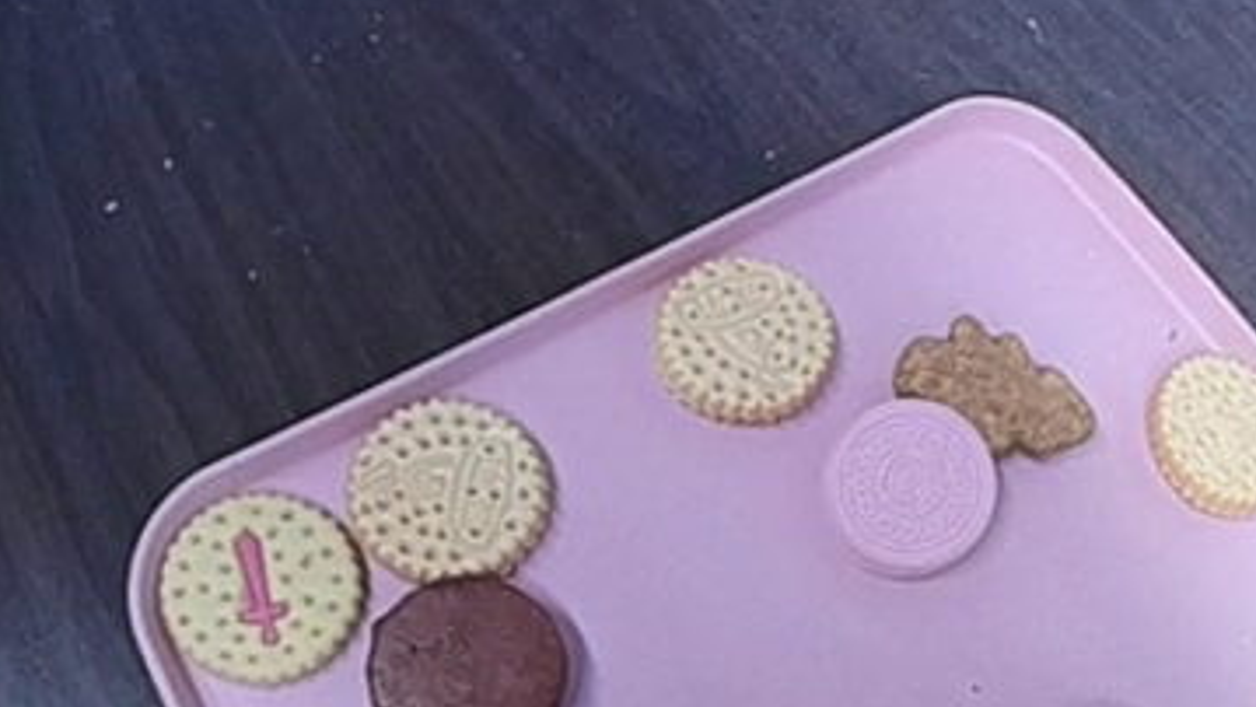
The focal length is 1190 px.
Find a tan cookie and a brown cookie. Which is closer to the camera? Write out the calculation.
Tan cookie: pixel (743, 330), depth ≈ 30.2 cm
Brown cookie: pixel (463, 663), depth ≈ 24.9 cm
Comparison: 24.9 < 30.2
Answer: brown cookie
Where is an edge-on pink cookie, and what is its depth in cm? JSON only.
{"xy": [914, 470], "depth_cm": 27.7}
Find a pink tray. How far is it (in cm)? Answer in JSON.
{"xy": [813, 701], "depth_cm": 25.6}
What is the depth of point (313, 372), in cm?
31.3
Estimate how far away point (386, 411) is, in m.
0.298
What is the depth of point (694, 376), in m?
0.295
